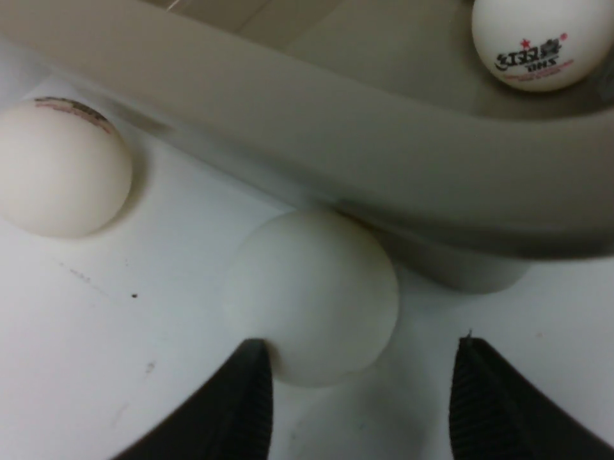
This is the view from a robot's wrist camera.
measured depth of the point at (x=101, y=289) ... 0.20 m.
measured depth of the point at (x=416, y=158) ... 0.07 m.
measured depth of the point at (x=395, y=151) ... 0.08 m.
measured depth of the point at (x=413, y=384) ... 0.15 m.
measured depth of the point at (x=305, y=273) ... 0.12 m.
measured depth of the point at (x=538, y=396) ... 0.09 m.
